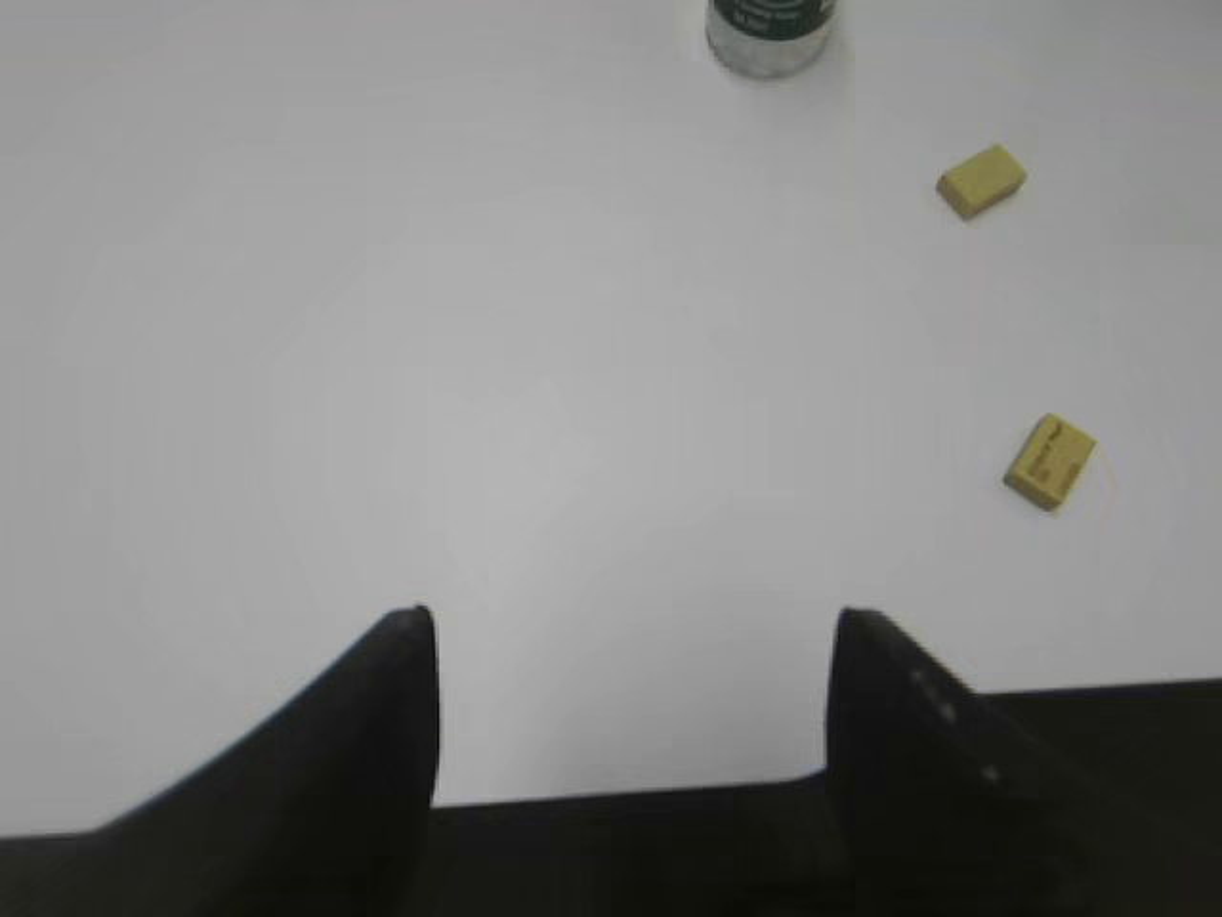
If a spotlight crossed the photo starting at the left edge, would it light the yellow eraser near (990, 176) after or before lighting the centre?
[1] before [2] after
[2] after

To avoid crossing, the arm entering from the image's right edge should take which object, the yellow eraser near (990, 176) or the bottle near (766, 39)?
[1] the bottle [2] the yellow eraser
[2] the yellow eraser

